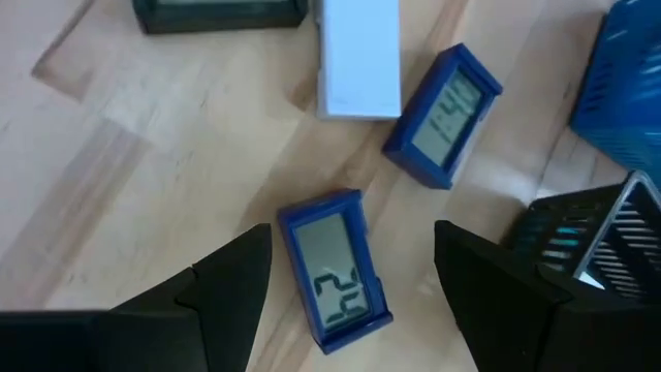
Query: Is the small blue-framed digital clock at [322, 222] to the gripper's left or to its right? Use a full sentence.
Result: Horizontally, the small blue-framed digital clock at [322, 222] is offset from the gripper to the left.
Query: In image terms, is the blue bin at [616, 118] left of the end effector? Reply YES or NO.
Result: NO
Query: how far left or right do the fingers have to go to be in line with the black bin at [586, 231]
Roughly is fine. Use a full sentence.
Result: Measured sideways from the fingers, the position of the black bin at [586, 231] is 0.10 metres to the right.
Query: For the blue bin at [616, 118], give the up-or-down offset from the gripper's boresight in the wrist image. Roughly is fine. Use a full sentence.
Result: Seen from the wrist camera, the blue bin at [616, 118] sits off the gripper axis vertically, at 0.03 metres up.
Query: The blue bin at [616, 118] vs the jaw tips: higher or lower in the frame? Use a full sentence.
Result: In the frame, the blue bin at [616, 118] appears higher than the jaw tips.
